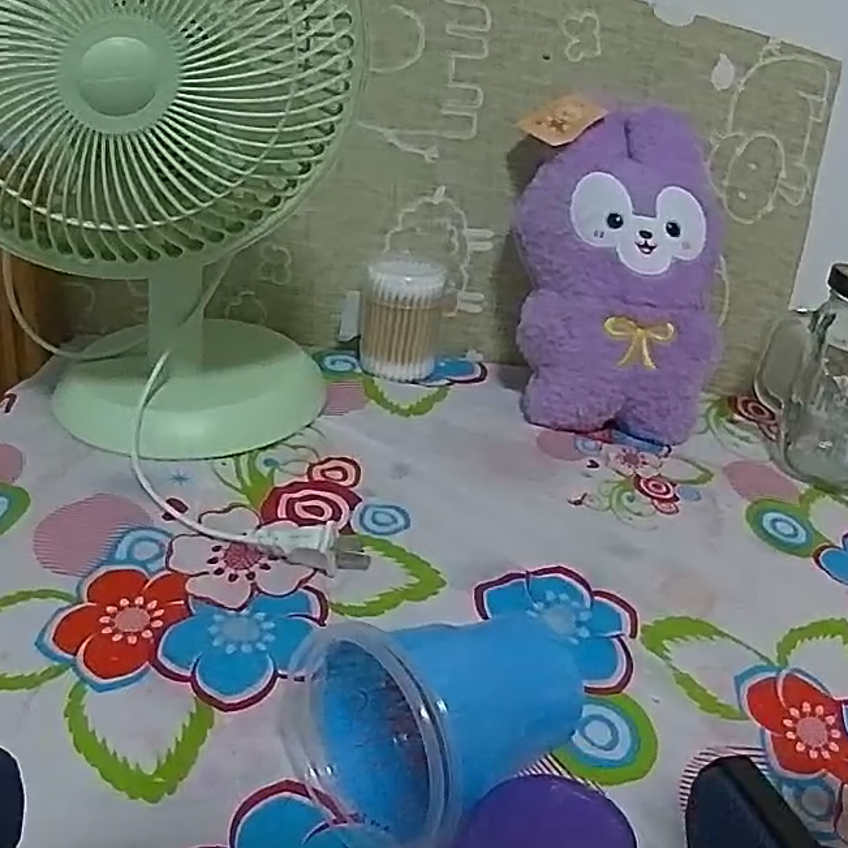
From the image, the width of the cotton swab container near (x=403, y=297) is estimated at 54 mm.
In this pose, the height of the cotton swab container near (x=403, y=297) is 75 mm.
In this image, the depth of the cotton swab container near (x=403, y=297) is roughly 517 mm.
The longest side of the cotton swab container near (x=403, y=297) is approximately 84 mm.
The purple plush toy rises 189 mm from the table.
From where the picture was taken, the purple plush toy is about 453 mm away.
